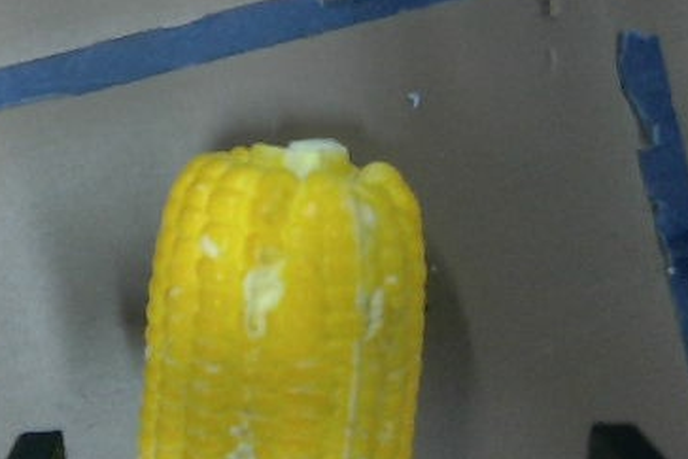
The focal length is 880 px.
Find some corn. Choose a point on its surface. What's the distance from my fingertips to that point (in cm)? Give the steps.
Where the fingertips would meet: at (320, 451), depth ≈ 16.0 cm
Corn: at (288, 284), depth ≈ 14.5 cm
Forward = object depth − fingertip depth = 14.5 − 16.0 = -1.5 cm
Right of the fingertips ≈ -0.7 cm
Down from the fingertips ≈ -3.3 cm
Straight-line distance = √(forward² + right² + down²) = √((-1.5)² + (-0.7)² + (-3.3)²) = 3.7 cm
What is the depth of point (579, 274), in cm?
19.0
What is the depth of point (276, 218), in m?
0.148
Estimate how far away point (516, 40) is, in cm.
19.0
